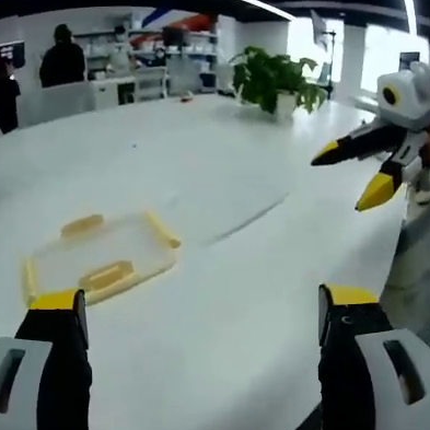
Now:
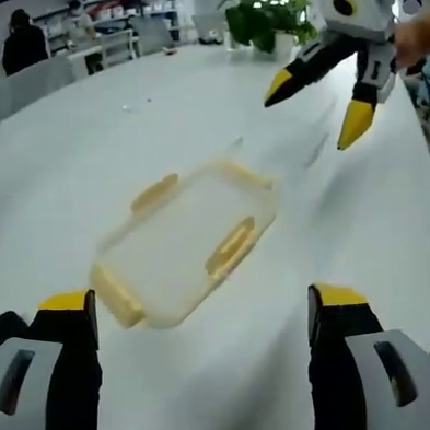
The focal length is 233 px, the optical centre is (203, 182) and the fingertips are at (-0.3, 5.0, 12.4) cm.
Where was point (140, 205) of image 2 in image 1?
[68, 232]
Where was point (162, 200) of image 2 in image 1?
[88, 234]
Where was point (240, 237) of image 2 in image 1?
[111, 274]
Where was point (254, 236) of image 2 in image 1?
[135, 278]
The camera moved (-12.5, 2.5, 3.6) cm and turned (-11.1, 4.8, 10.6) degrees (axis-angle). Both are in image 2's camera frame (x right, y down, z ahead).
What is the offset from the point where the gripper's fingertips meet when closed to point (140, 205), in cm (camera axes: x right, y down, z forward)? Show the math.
Match in image 1: (68, 232)
Lens distortion: too large to triangulate
Estimated depth ≈ 21.9 cm
Right of the camera = (x − centre x) × depth ÷ focal length = (140 − 203) × 21.9 ÷ 233 = -5.9 cm
Down from the camera = (y − centre y) × depth ÷ focal length = (205 − 182) × 21.9 ÷ 233 = 2.2 cm
From the fingertips = (right, down, depth) − fingertips = (-5.9, 2.2, 21.9) − (-0.3, 5.0, 12.4) = (-5.6, -2.8, 9.5) cm
Between the fingers? no
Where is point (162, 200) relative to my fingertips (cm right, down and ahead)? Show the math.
Match in image 1: (88, 234)
Lens distortion: too large to triangulate
Estimated depth ≈ 24.9 cm
Right of the camera = (x − centre x) × depth ÷ focal length = (162 − 203) × 24.9 ÷ 233 = -4.4 cm
Down from the camera = (y − centre y) × depth ÷ focal length = (200 − 182) × 24.9 ÷ 233 = 1.9 cm
From the fingertips = (right, down, depth) − fingertips = (-4.4, 1.9, 24.9) − (-0.3, 5.0, 12.4) = (-4.1, -3.1, 12.5) cm
Between the fingers? no
